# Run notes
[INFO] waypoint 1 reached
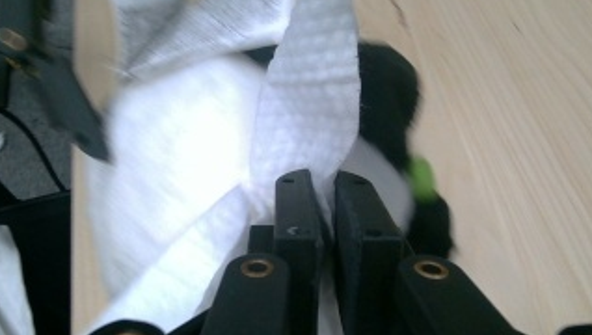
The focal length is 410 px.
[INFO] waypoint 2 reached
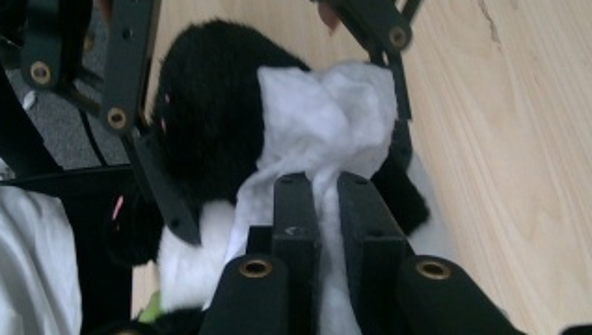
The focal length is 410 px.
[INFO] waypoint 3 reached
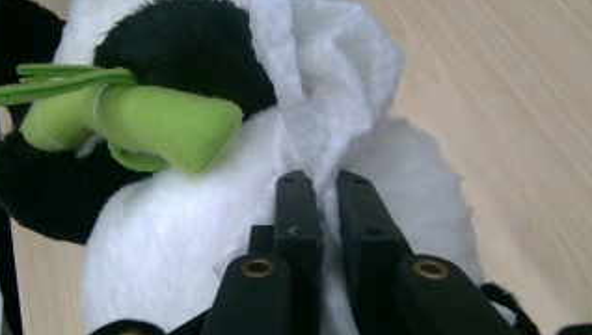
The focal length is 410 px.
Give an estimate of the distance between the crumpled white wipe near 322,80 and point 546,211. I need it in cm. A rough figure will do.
~15 cm
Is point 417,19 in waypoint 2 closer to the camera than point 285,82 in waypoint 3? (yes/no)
no
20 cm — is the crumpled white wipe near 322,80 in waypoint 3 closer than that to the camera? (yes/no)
yes
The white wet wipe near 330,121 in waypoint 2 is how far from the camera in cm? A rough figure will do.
~11 cm
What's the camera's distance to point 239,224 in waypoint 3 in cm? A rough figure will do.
~11 cm
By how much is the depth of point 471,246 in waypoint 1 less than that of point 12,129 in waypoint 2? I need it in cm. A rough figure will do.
19 cm
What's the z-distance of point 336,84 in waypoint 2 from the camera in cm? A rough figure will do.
~11 cm
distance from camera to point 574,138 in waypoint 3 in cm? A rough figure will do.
~22 cm
